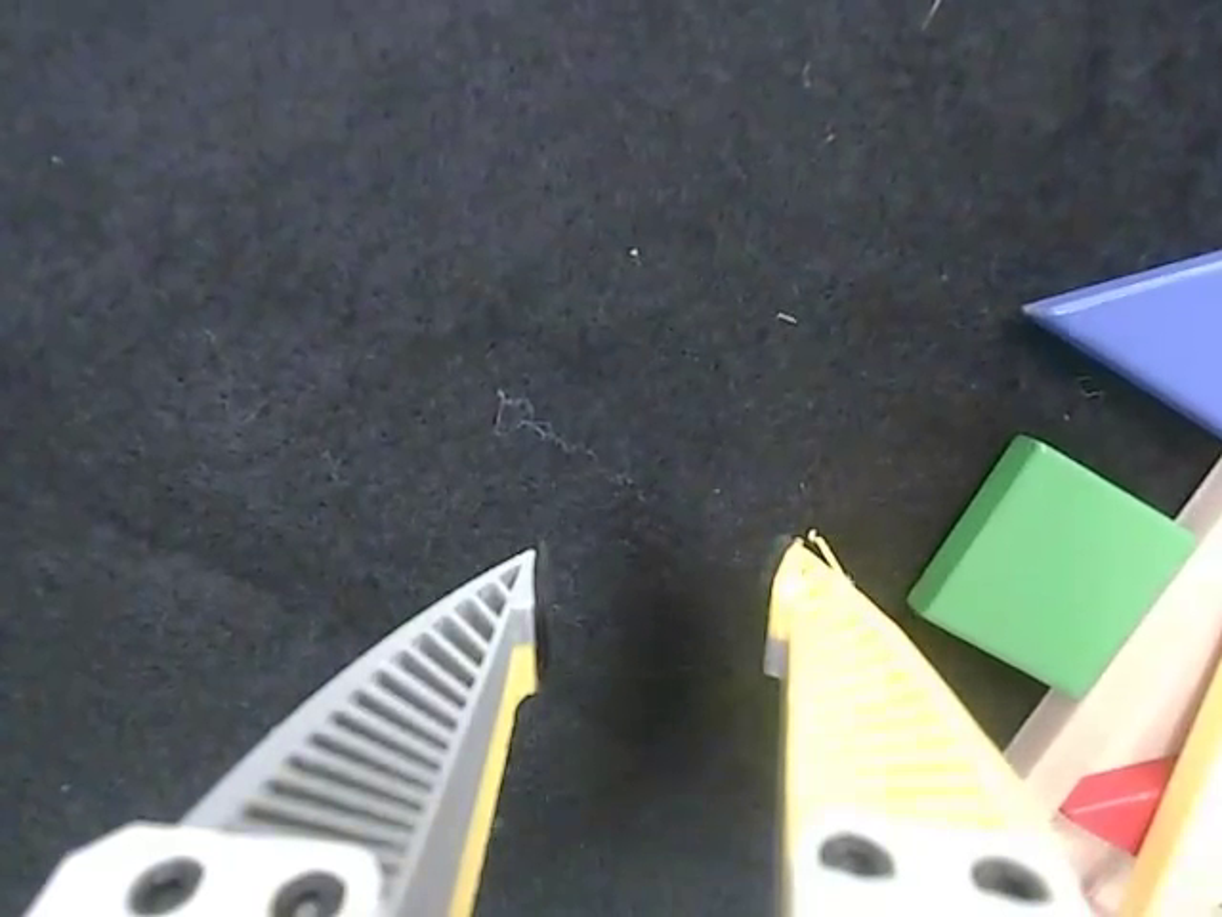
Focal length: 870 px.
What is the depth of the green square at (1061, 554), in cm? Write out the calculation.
Physical size ≈ 3.5 cm
Edges: (994, 655), (1109, 483)
Size in the image = √((1109 − 994)² + (655 − 483)²) = 207 px
Depth = focal length × physical size / size in the image = 870 × 3.5 / 207 = 14.7 cm
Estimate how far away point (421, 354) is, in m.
0.146
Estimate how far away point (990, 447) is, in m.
0.152
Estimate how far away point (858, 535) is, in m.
0.156
